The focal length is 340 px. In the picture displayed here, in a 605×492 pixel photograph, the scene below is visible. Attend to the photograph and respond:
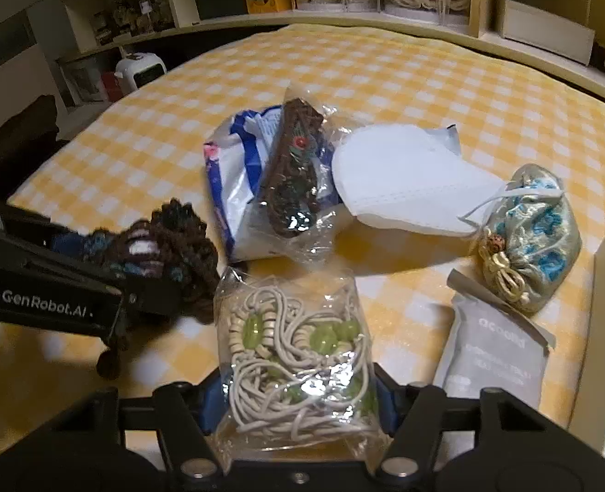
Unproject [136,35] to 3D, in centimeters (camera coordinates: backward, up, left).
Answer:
(-84.1, 68.3, 51.3)

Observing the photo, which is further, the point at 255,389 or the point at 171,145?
the point at 171,145

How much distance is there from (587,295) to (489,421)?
0.189 meters

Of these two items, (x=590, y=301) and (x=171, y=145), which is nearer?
(x=590, y=301)

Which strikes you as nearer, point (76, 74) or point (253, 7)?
point (253, 7)

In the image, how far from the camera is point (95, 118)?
43.67 inches

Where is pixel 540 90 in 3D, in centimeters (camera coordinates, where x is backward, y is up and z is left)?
(-33.1, 21.3, -30.4)

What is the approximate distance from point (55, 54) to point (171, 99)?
1.427m

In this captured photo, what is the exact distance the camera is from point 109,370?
17.5 centimetres

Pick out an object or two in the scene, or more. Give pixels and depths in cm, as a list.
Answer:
- white face mask (405, 186): 20.5 cm
- white appliance (140, 67): 65.5 cm
- grey sachet (492, 351): 14.3 cm

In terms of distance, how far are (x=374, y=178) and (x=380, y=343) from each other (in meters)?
0.096

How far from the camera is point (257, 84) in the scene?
379mm

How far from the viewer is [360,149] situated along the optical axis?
21.7 cm

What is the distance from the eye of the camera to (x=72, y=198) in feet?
0.956

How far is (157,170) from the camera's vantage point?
0.978ft

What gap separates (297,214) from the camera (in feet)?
0.621

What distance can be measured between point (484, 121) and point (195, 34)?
0.757 m

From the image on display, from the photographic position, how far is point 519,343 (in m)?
0.147
